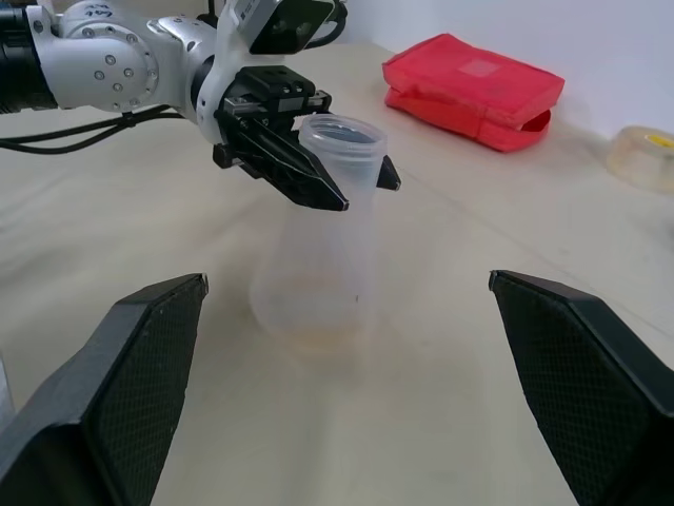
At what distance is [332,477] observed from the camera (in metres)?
0.219

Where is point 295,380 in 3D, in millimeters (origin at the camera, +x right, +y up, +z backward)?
(-21, -81, -262)

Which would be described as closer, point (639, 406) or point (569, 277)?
point (639, 406)

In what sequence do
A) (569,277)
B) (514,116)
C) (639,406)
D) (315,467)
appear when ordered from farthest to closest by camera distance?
1. (514,116)
2. (569,277)
3. (315,467)
4. (639,406)

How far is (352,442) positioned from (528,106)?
51.2 cm

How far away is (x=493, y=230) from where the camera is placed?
0.430 meters

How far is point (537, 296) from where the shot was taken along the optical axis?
8.1 cm

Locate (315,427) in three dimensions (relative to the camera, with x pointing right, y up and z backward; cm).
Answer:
(-0.7, -10.1, -23.9)

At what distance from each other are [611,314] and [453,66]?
0.655m

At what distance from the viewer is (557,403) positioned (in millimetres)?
74

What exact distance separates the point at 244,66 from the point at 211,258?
15.3cm

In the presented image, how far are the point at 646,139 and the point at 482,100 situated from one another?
231 mm

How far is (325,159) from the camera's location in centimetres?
21.8

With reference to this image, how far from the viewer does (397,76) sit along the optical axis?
61.6 cm

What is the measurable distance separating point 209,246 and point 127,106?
0.124 metres

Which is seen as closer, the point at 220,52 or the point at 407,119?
the point at 220,52

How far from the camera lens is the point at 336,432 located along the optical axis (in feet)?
0.781

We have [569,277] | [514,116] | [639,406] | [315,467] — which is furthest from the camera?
[514,116]

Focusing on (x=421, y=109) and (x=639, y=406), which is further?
(x=421, y=109)

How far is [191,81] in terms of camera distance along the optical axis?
26.4 cm

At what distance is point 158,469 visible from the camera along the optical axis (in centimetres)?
7.2

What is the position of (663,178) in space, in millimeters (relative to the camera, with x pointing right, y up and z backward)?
(445, 97, -541)

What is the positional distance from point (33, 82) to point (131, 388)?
0.838 feet
